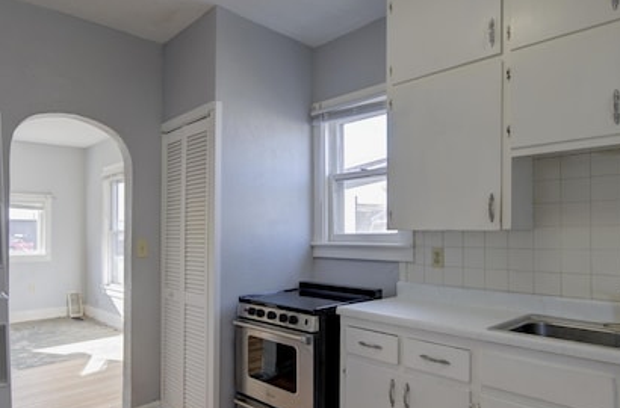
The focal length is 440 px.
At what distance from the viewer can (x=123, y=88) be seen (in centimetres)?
302

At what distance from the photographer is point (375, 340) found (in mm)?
2219

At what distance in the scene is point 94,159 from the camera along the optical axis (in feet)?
20.5

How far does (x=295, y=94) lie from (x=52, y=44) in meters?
1.64

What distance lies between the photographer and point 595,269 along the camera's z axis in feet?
7.25

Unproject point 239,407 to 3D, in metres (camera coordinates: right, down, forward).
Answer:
(-0.45, 1.29, 2.70)

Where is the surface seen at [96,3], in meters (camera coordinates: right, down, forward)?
(-1.34, -1.25, 2.67)

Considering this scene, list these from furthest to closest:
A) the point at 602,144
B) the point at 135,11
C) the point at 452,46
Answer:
the point at 135,11 > the point at 452,46 > the point at 602,144

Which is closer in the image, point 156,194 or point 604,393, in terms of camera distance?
point 604,393

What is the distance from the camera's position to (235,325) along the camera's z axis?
8.99ft

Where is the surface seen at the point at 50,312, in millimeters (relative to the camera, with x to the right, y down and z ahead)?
(-3783, 1574, 5939)

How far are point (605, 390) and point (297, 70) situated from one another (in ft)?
8.39

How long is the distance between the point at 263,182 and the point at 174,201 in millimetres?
664

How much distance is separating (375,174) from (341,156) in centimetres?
35

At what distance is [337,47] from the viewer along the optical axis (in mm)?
3250

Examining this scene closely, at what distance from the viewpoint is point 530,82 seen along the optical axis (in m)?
2.11

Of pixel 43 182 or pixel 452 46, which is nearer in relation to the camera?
pixel 452 46

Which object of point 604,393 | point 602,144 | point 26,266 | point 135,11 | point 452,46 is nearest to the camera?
point 604,393

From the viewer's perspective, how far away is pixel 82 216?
6.39 meters

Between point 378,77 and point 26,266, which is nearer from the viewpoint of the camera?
point 378,77

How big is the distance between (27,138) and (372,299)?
5.34 metres

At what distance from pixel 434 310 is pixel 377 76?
60.5 inches

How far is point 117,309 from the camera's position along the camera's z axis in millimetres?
5528
